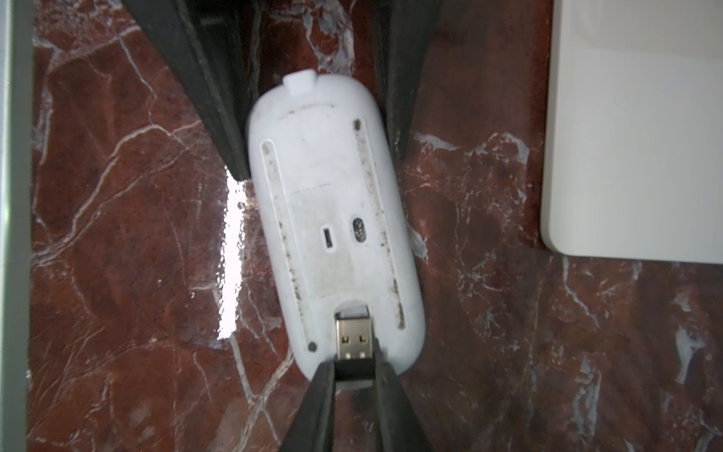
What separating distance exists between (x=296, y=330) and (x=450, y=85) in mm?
119

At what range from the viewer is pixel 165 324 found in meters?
0.117

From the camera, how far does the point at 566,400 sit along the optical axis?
0.432ft

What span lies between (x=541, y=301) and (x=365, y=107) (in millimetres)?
117

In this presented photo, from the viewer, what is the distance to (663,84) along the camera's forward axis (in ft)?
0.400

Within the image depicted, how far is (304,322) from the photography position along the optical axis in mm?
96

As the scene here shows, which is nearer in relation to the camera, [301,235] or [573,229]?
[301,235]

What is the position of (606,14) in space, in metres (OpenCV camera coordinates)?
(0.107, -0.086, 0.119)

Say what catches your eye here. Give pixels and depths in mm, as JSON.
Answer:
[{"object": "wireless mouse receiver", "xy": [353, 340], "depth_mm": 92}, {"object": "laptop", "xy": [645, 154], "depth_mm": 122}, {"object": "white mouse", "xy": [330, 187], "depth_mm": 94}]

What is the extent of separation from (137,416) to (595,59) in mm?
251

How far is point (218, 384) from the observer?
0.391ft

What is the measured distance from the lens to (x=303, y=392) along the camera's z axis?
4.82 inches

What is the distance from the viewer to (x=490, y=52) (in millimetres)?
125

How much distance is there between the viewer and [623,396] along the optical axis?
0.134m

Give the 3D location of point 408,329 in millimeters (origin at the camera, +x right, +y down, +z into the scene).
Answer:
(17, 35, 98)

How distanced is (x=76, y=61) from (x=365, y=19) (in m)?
0.128

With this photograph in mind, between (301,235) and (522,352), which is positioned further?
(522,352)
